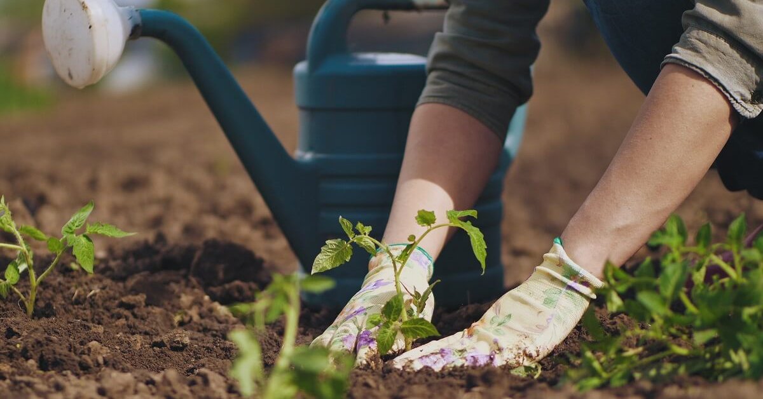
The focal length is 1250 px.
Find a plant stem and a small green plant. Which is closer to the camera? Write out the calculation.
Plant stem: at (289, 330), depth ≈ 93.8 cm
Small green plant: at (397, 305), depth ≈ 115.0 cm
Comparison: 93.8 < 115.0
Answer: plant stem
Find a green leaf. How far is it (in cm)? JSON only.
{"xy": [473, 237], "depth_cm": 117.2}
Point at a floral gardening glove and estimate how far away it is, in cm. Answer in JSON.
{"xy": [516, 321], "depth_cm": 117.5}
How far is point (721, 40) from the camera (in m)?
1.14
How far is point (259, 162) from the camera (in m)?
1.52
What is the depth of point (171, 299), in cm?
142.6
